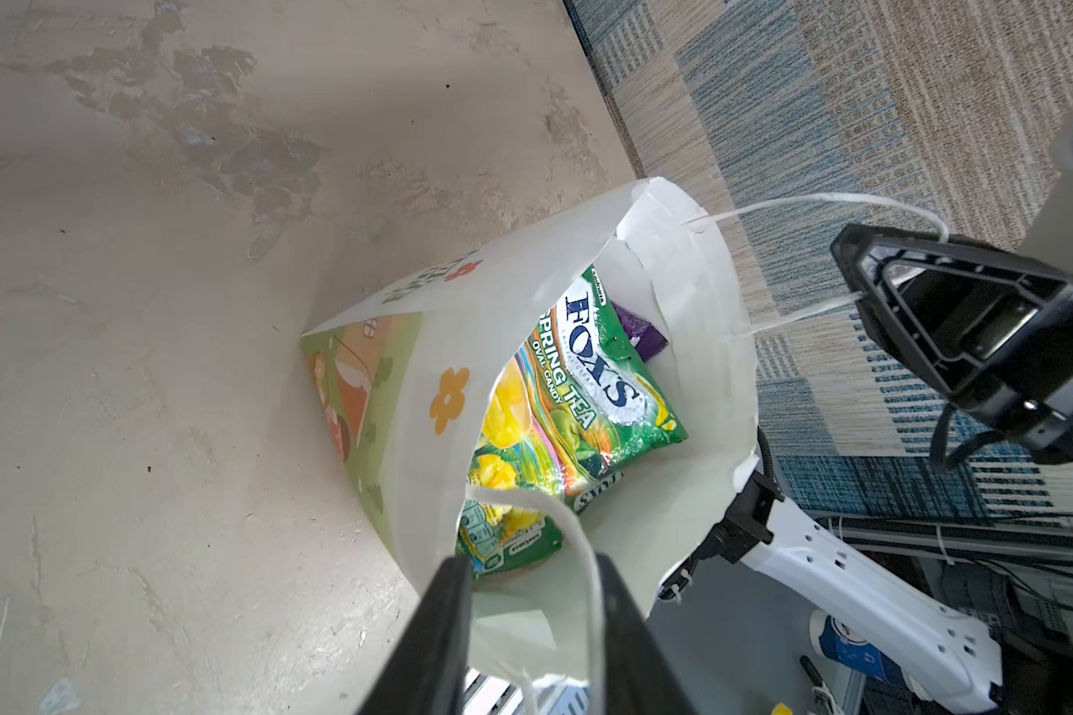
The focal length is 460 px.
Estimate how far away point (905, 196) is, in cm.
52.9
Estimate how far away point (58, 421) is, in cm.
27.8
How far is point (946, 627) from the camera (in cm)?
39.0
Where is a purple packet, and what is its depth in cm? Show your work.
Position in the image: (646, 339)
Edges: (621, 306), (657, 353)
Span in pixels = √((657 - 621)² + (353 - 306)²) = 59 px
True span ≈ 3.9 cm
Depth = focal length × true span / span in pixels = 460 × 3.9 / 59 = 30.4 cm
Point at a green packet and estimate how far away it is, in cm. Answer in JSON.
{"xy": [577, 412], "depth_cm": 25.9}
